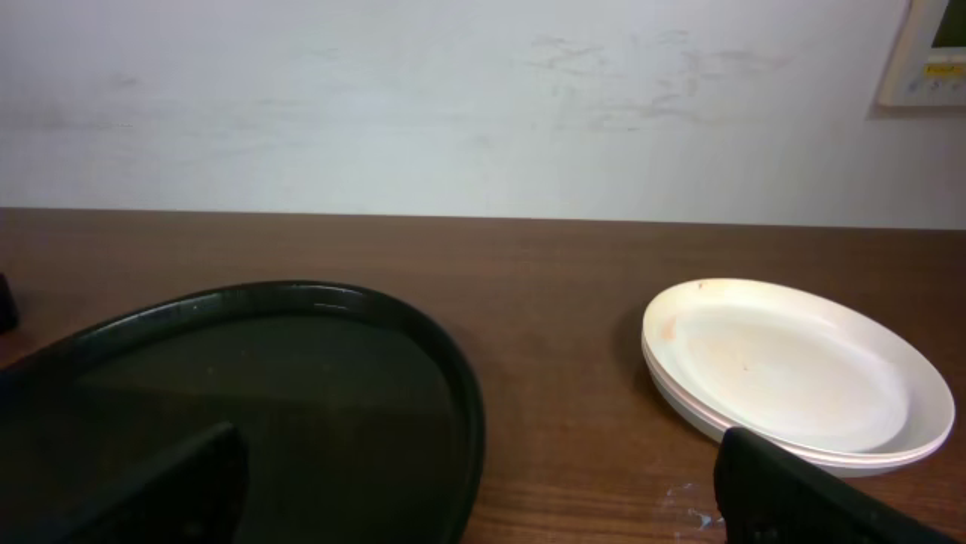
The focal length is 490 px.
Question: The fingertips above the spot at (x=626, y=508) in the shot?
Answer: yes

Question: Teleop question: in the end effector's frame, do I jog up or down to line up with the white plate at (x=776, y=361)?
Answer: down

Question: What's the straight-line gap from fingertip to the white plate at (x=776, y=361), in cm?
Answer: 35.1 cm

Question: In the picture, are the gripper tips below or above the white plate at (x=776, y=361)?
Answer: below

